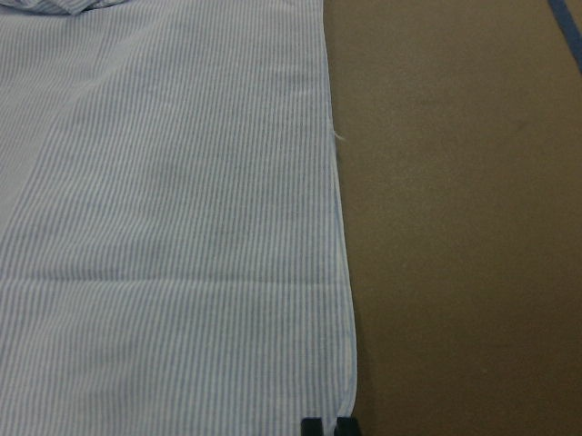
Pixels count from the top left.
(1) Can you tell me whether the spot at (171, 195) or the spot at (279, 369) is closer to the camera?
Solution: The spot at (279, 369).
(2) Estimate depth: the spot at (20, 119).
Solution: About 24.2cm.
(3) Does the spot at (378, 83) appear closer to the camera than the spot at (164, 327) in this picture?
Solution: Nope.
(4) From where this photo was taken, how far away is the spot at (323, 265)?
Solution: About 18.3cm.
(5) Estimate the camera's range to the spot at (396, 173).
Solution: About 20.5cm.
